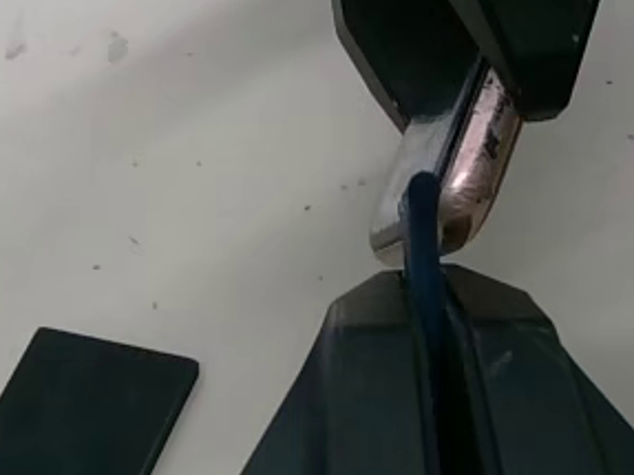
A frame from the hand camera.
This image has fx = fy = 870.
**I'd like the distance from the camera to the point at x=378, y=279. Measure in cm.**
It's 9.4 centimetres away.

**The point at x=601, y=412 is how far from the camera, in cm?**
The camera is 7.0 centimetres from the point at x=601, y=412.

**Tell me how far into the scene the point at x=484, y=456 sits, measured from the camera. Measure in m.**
It's roughly 0.066 metres from the lens.

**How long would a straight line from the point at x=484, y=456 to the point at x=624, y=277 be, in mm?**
116 millimetres or so.

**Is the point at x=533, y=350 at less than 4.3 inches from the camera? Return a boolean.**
true

